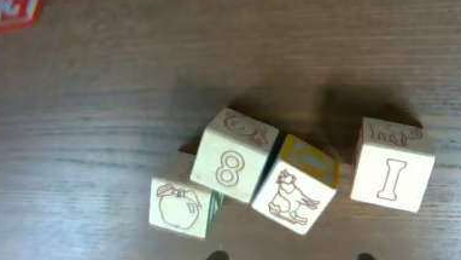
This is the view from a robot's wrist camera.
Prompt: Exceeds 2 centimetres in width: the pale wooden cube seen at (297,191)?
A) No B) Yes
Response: B

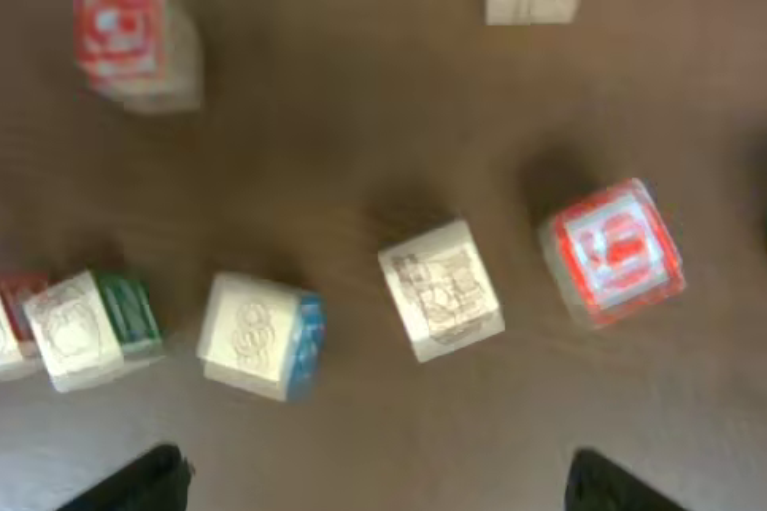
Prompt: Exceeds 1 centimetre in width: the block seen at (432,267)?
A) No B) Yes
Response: B

